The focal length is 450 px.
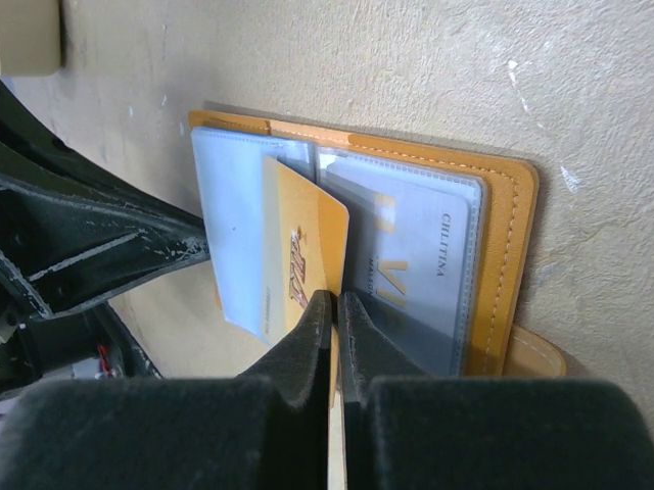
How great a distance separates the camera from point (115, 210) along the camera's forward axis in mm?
189

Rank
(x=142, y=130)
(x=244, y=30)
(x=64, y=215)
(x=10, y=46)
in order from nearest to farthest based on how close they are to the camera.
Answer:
(x=244, y=30) → (x=64, y=215) → (x=142, y=130) → (x=10, y=46)

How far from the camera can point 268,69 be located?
0.535 feet

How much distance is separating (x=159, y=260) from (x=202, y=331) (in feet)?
0.289

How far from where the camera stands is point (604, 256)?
0.301 feet

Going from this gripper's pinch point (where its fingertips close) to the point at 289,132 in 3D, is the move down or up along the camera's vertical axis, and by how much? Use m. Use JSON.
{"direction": "up", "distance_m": 0.058}

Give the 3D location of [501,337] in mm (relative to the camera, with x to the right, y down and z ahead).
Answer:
(44, 23, 111)

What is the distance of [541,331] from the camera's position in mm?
107

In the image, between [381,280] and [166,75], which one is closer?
[381,280]

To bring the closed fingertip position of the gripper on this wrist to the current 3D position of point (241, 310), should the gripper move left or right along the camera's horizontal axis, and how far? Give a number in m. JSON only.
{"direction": "left", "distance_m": 0.042}

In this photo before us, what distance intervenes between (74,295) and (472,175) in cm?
18.6

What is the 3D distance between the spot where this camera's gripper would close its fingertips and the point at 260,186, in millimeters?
54

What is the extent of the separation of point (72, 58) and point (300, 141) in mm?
287

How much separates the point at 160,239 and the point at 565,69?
0.564ft

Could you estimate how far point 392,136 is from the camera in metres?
0.127

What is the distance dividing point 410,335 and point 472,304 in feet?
0.081

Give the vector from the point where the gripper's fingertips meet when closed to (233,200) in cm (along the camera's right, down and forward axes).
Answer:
(-4.1, -3.6, 3.6)

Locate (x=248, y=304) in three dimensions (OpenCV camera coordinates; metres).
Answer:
(-0.035, 0.027, 0.200)

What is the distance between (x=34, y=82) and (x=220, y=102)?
1.272ft

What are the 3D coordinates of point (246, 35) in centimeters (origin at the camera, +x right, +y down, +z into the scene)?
(-3.0, -7.9, 16.8)

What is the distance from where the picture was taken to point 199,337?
11.42 inches

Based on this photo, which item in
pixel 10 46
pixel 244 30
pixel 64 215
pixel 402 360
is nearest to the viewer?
pixel 402 360

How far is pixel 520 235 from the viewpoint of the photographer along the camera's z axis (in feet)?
0.335

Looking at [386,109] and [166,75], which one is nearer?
[386,109]

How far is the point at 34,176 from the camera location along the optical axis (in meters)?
0.176

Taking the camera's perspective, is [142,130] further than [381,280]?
Yes

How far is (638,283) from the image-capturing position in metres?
0.088
